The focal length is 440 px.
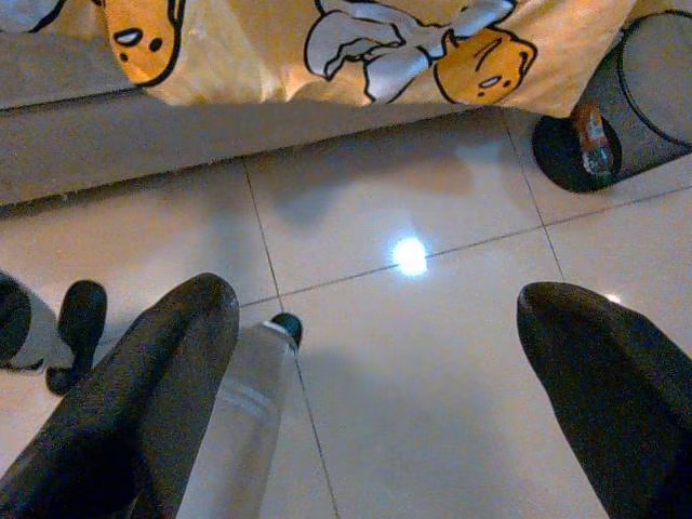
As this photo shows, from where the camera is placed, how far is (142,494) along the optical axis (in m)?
0.06

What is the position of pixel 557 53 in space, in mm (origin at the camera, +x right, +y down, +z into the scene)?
(276, -263, 564)

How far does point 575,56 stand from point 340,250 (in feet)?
1.45

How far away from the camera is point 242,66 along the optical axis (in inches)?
16.20

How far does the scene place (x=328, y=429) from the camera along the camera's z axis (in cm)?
68.4

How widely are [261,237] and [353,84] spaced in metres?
0.30

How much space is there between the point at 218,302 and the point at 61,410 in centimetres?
3.6

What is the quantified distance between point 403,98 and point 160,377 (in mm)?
606

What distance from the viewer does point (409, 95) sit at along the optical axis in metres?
0.61

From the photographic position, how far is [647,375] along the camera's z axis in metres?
0.06

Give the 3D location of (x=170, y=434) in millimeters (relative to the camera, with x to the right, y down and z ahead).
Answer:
(-27, 28, 68)

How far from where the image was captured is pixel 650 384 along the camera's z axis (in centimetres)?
6.3

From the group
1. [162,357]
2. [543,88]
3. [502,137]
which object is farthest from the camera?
[502,137]

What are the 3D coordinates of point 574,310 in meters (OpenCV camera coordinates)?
(0.044, 0.011, 0.083)

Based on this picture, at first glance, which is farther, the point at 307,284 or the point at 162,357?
the point at 307,284

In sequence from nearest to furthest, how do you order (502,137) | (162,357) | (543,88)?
(162,357), (543,88), (502,137)

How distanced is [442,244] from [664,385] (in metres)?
0.74

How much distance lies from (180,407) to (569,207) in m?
0.92

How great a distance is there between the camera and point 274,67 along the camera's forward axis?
1.503 feet

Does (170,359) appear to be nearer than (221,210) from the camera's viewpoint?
Yes

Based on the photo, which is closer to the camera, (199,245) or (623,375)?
(623,375)

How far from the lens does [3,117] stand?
47.6 centimetres

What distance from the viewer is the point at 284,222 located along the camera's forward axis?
29.43 inches
